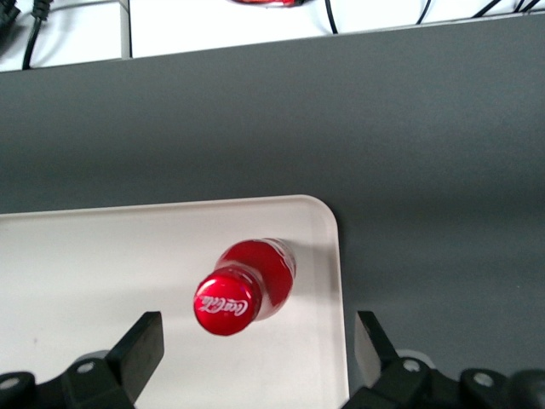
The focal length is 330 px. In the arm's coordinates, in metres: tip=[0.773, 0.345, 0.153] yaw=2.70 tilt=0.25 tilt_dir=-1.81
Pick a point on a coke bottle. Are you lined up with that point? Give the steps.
Coke bottle: at (244, 285)
Where the gripper would land: (255, 317)
Gap right in the picture ~ -0.003 m
Gap up in the picture ~ 0.016 m
Picture right, in the arm's axes = (cos(yaw), sin(yaw)) = (cos(2.70), sin(2.70)) = (-0.904, 0.427)
Picture up, in the arm's axes = (-sin(yaw), cos(yaw)) = (-0.427, -0.904)
Move = gap right * picture right + gap up * picture up = -0.003 * (-0.904, 0.427) + 0.016 * (-0.427, -0.904) = (-0.004, -0.016) m
Target = tip + move = (0.773, 0.345) + (-0.004, -0.016) = (0.769, 0.329) m
Distance to move = sqrt((-0.004)**2 + (-0.016)**2) = 0.016 m
Lined up (within 0.02 m)? 0.016 < 0.02, so yes
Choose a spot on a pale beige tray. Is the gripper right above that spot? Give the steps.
Pale beige tray: at (101, 264)
Where the gripper would land: (255, 317)
Gap right in the picture ~ -0.177 m
Gap up in the picture ~ 0.016 m
Picture right, in the arm's axes = (cos(yaw), sin(yaw)) = (cos(2.70), sin(2.70)) = (-0.904, 0.427)
Picture up, in the arm's axes = (-sin(yaw), cos(yaw)) = (-0.427, -0.904)
Move = gap right * picture right + gap up * picture up = -0.177 * (-0.904, 0.427) + 0.016 * (-0.427, -0.904) = (0.153, -0.090) m
Target = tip + move = (0.773, 0.345) + (0.153, -0.090) = (0.926, 0.255) m
Distance to move = sqrt(0.153**2 + (-0.090)**2) = 0.178 m
Lined up (within 0.02 m)? 0.178 >= 0.02, so no
